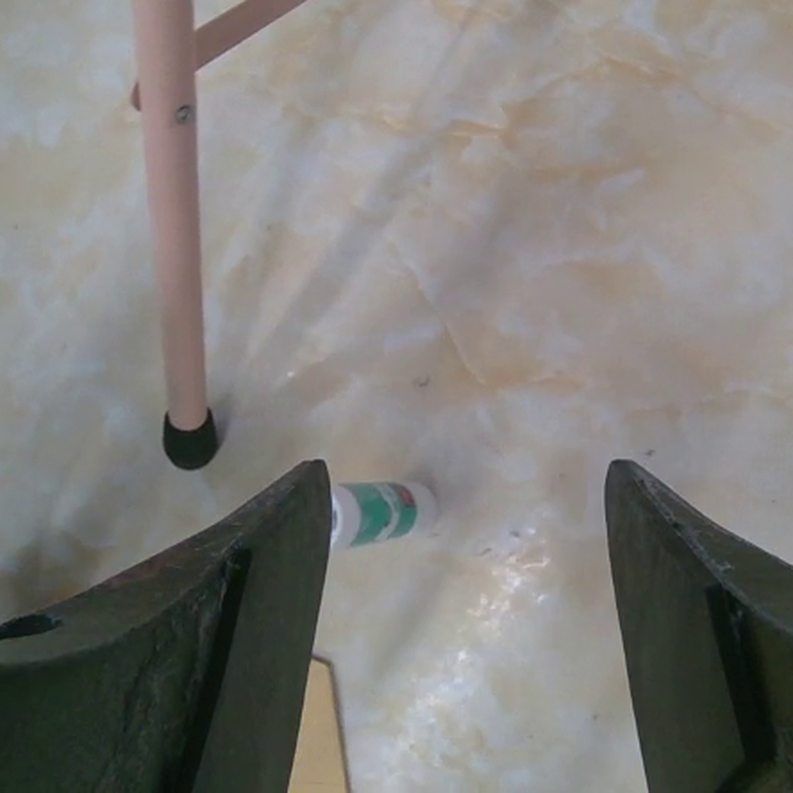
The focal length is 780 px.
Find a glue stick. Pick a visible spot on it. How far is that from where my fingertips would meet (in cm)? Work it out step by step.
Where the fingertips would meet: pixel (467, 476), depth ≈ 14.9 cm
Glue stick: pixel (379, 511), depth ≈ 23.8 cm
Ahead = object depth - fingertip depth = 23.8 - 14.9 = 8.9 cm
Right of the fingertips ≈ -3.0 cm
Down from the fingertips ≈ 2.3 cm
Straight-line distance = √(ahead² + right² + down²) = √(8.9² + (-3.0)² + 2.3²) = 9.7 cm
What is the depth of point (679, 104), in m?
0.282
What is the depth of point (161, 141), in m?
0.197
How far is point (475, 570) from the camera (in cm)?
27.6
